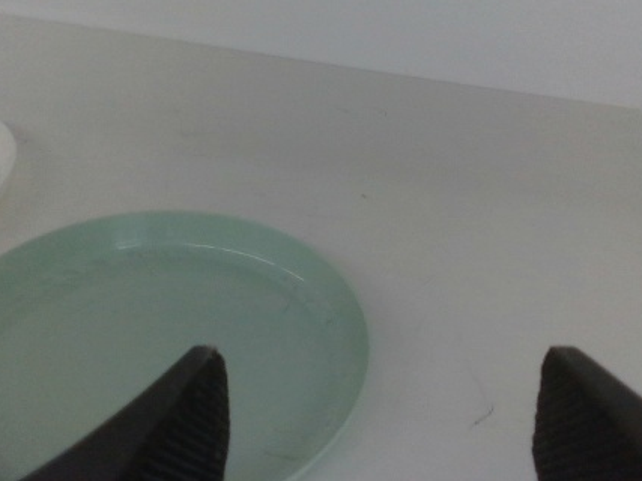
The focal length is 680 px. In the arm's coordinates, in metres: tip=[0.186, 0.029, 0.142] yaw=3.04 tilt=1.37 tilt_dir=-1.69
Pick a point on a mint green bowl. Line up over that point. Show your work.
Mint green bowl: pixel (66, 325)
Spot straight below the gripper: below the picture
Offset right in the picture ~ -0.128 m
Offset up in the picture ~ 0.158 m
Picture right, in the arm's axes = (cos(yaw), sin(yaw)) = (cos(3.04), sin(3.04)) = (-0.995, 0.101)
Picture up, in the arm's axes = (-sin(yaw), cos(yaw)) = (-0.101, -0.995)
Move = offset right * picture right + offset up * picture up = -0.128 * (-0.995, 0.101) + 0.158 * (-0.101, -0.995) = (0.111, -0.170) m
New position = tip + move = (0.186, 0.029) + (0.111, -0.170) = (0.297, -0.141) m
Length of the move = sqrt(0.111**2 + (-0.170)**2) = 0.203 m
Already lined up (within 0.02 m)? 0.203 >= 0.02, so no
